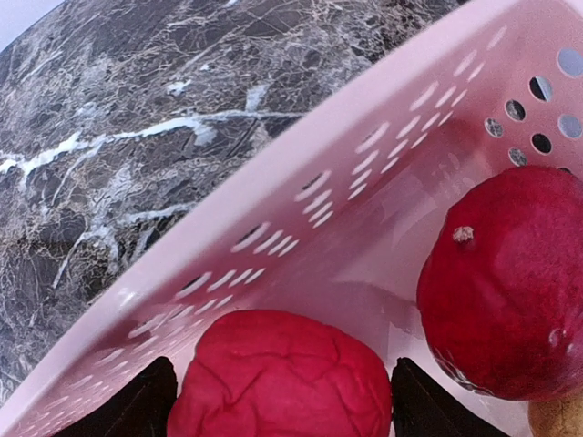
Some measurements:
Question: Are the camera and the spot at pixel [140, 46] separated by more than 0.36 m? Answer yes or no.
Answer: No.

Question: Is the spot at pixel [283, 269] at less than 0.3 m from the camera? Answer yes or no.
Answer: Yes.

Question: Looking at this photo, is the spot at pixel [427, 401] or the spot at pixel [378, 187] farther from where the picture was taken?
Answer: The spot at pixel [378, 187].

Question: Tell me which of the spot at pixel [281, 43] and the spot at pixel [350, 138] sits nearer to the lens.
Answer: The spot at pixel [350, 138].

Question: What's the z-distance of the spot at pixel [80, 190] from the camera?
Answer: Approximately 0.144 m.

